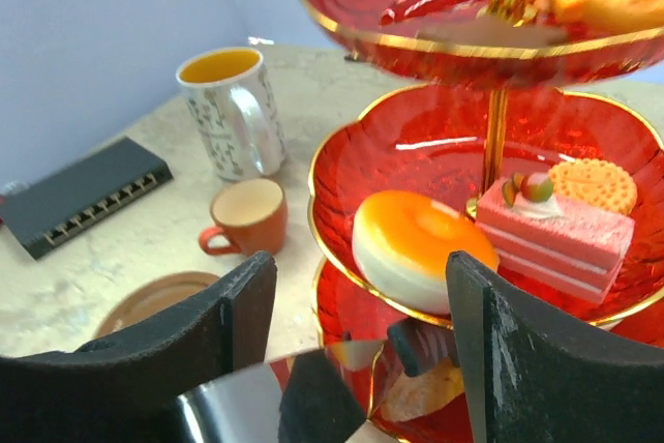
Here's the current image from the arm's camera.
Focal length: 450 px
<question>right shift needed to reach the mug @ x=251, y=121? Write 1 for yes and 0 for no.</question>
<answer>0</answer>
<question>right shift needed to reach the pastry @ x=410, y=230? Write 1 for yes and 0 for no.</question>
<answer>1</answer>
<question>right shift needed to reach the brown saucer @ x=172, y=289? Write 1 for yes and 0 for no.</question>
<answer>0</answer>
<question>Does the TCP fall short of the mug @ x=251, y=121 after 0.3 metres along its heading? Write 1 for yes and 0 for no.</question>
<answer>0</answer>
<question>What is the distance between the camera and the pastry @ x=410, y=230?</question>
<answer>0.198 metres.</answer>
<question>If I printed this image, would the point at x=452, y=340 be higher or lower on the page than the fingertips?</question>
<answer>The point at x=452, y=340 is lower in the image.</answer>
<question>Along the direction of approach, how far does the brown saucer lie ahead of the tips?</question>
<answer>0.090 metres along the approach axis.</answer>
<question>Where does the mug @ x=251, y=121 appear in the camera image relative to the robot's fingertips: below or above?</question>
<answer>The mug @ x=251, y=121 appears above the robot's fingertips in the camera image.</answer>
